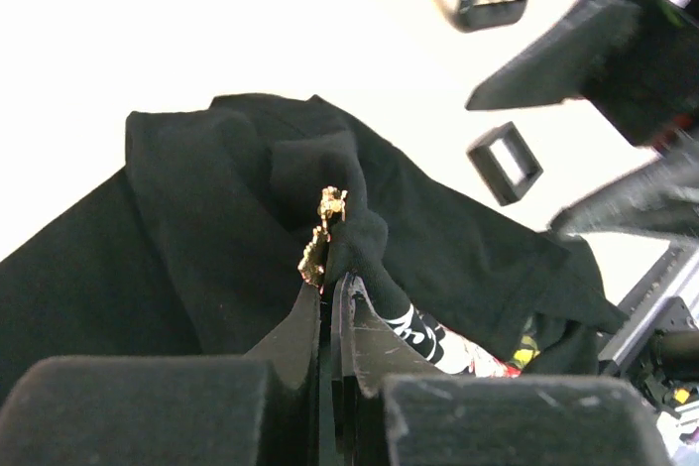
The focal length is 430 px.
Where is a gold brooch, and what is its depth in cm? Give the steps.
Location: (332, 204)
Edges: (308, 282), (338, 189)
Size in pixels = sqrt((338 - 308)^2 + (282 - 189)^2) = 98 px
Physical size: about 3.1 cm
Distance from the camera = focal length * physical size / size in pixels = 430 * 3.1 / 98 = 13.6 cm
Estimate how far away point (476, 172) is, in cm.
44.4
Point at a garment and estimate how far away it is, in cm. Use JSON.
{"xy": [157, 276], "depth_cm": 25.3}
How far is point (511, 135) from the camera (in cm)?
46.8
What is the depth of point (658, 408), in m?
0.478
